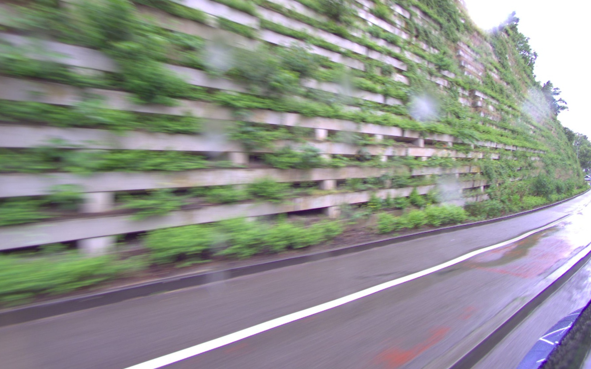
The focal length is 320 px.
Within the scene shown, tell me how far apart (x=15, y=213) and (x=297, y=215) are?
15.0 feet

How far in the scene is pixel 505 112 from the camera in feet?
66.6

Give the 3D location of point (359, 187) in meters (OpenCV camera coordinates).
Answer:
(1.61, 0.07, 8.02)

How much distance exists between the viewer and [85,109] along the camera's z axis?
443 centimetres

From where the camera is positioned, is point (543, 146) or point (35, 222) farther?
point (543, 146)

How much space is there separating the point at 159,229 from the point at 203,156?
5.30 ft

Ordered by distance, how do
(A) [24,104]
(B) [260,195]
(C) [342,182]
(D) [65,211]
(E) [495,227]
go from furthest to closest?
(E) [495,227] → (C) [342,182] → (B) [260,195] → (D) [65,211] → (A) [24,104]

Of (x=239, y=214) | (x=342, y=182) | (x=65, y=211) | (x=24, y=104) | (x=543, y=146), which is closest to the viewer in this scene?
(x=24, y=104)

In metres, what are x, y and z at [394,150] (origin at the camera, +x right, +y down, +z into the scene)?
(2.94, -0.96, 9.50)

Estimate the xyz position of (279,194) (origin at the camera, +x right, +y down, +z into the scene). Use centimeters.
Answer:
(-31, 18, 602)

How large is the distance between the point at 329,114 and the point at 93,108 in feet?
16.4

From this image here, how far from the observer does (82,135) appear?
442 cm

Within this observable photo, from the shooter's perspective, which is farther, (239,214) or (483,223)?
(483,223)

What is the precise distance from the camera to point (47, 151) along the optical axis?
4145 millimetres

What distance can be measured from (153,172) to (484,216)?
10.3 metres

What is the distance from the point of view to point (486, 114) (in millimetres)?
17533

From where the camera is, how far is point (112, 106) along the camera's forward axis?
4738mm

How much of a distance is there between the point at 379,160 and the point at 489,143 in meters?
9.84

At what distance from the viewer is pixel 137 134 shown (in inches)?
192

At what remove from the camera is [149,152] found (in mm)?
5081

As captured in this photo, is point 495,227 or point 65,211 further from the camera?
point 495,227

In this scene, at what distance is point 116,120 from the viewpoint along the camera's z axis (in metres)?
4.68

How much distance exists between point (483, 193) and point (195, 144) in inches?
489
